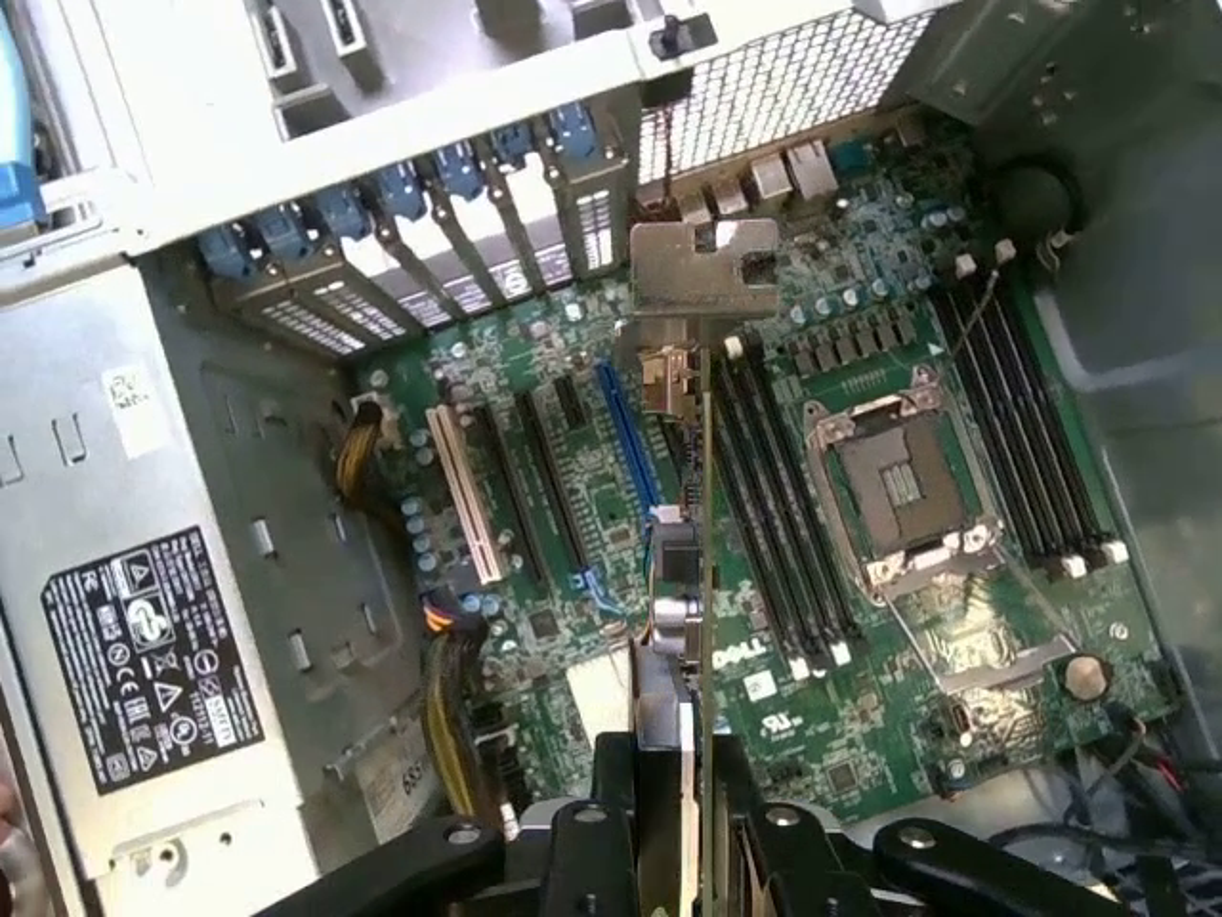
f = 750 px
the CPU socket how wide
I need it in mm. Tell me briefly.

In reality, the CPU socket is 76 mm wide.

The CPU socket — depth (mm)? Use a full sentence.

The distance between the lens and the CPU socket is 354 mm.

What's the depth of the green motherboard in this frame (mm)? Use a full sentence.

The picture puts the green motherboard at a depth of 348 mm.

